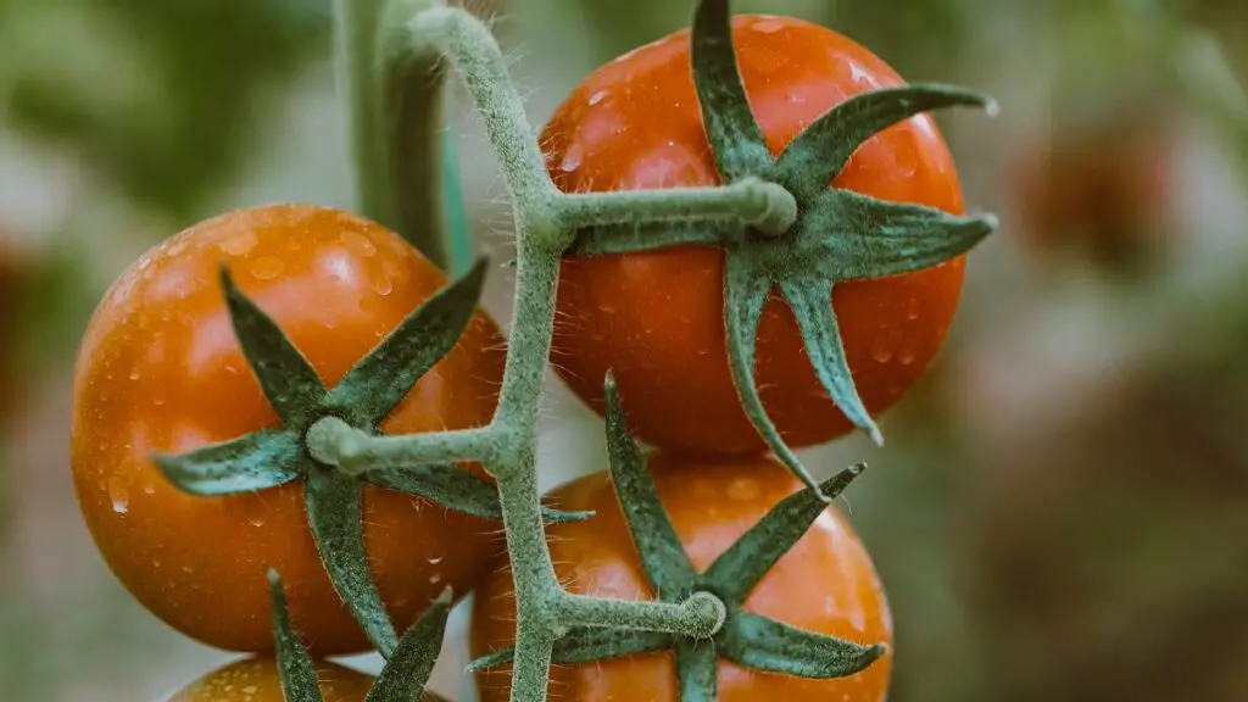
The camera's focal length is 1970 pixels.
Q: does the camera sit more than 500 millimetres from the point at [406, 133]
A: No
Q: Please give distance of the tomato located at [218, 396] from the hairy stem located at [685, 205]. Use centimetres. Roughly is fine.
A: Approximately 7 centimetres
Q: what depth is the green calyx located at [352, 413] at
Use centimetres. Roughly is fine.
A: Approximately 25 centimetres
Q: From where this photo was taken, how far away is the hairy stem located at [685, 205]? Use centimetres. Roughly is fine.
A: Approximately 24 centimetres
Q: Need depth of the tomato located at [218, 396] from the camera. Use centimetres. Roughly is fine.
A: Approximately 26 centimetres
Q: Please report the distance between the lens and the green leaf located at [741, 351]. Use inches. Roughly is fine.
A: Approximately 10 inches
